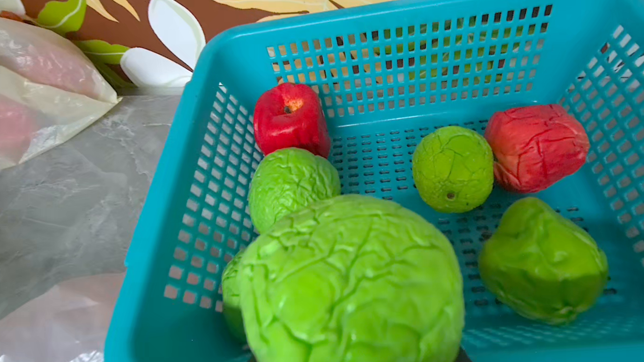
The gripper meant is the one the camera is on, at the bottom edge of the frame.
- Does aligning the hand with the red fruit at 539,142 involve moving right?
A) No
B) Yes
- B)
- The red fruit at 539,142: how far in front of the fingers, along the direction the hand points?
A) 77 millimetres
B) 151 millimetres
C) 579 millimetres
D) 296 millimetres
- B)
